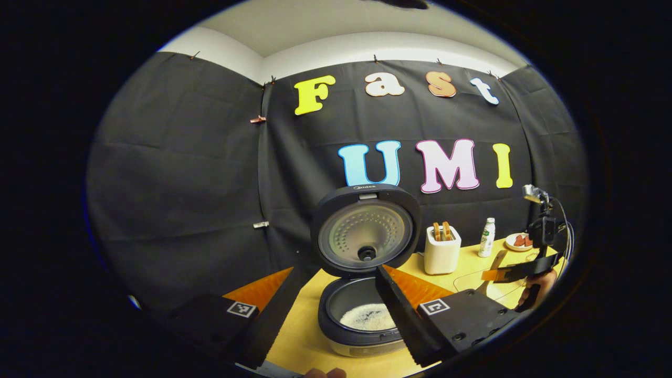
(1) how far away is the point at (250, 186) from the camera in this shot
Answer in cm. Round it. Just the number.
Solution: 87
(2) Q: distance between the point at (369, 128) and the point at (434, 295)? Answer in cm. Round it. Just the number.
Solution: 90
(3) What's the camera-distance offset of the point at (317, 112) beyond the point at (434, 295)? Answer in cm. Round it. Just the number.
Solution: 82
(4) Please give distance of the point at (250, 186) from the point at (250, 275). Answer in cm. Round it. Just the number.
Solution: 59
